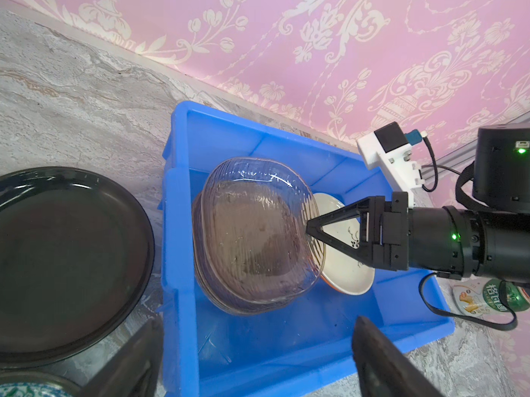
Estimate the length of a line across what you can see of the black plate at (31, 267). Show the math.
True size ≈ 14.6 cm
Edge pixels: (0, 176), (63, 358)
Apparent size = sqrt((63 - 0)^2 + (358 - 176)^2) = 193 px
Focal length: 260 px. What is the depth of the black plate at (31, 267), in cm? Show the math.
Distance = focal length * true size / apparent size = 260 * 14.6 / 193 = 19.7 cm
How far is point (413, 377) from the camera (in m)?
0.065
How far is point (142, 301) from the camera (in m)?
0.246
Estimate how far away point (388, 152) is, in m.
0.274
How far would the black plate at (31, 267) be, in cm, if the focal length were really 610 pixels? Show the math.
Distance = focal length * true size / apparent size = 610 * 14.6 / 193 = 46.1 cm
